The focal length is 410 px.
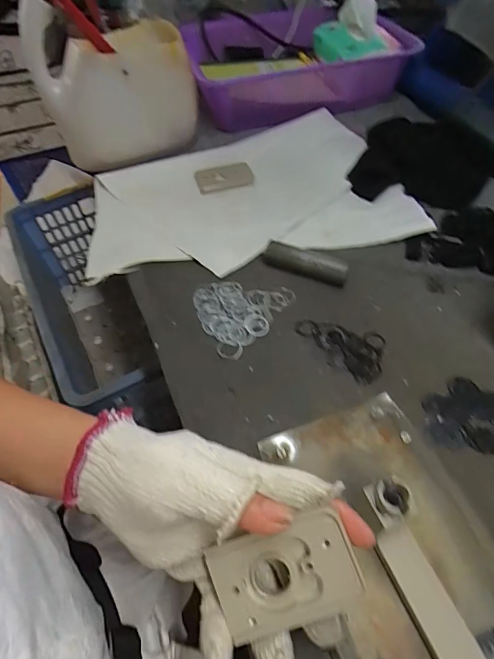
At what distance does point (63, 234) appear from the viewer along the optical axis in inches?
32.91

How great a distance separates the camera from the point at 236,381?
0.370m

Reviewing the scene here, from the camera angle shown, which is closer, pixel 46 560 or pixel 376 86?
pixel 46 560

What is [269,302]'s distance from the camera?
424mm

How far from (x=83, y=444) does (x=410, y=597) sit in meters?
0.213

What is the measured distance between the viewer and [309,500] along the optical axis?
231mm

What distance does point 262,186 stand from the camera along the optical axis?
1.817 ft

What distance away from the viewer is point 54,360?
589mm

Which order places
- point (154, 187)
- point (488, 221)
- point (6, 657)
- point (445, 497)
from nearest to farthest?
point (6, 657)
point (445, 497)
point (488, 221)
point (154, 187)

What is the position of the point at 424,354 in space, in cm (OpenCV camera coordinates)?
(16.5, 2.3, 38.2)

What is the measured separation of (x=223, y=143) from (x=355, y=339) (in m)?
0.392

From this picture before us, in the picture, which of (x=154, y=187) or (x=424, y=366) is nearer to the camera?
(x=424, y=366)

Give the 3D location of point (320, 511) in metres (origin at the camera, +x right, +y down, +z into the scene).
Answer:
(0.039, 0.098, 0.223)

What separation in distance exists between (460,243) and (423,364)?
16.9cm

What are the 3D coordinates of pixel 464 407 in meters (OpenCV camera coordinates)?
(0.183, 0.065, 0.347)

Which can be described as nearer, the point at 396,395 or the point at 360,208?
the point at 396,395

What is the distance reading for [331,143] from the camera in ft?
1.861

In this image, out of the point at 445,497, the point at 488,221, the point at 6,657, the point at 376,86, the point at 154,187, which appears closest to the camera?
the point at 6,657

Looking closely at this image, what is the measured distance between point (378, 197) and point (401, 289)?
0.533ft

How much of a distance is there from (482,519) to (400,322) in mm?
182

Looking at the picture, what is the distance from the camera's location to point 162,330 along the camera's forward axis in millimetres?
409

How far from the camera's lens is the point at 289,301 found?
42.4cm

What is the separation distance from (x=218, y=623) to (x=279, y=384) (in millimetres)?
186
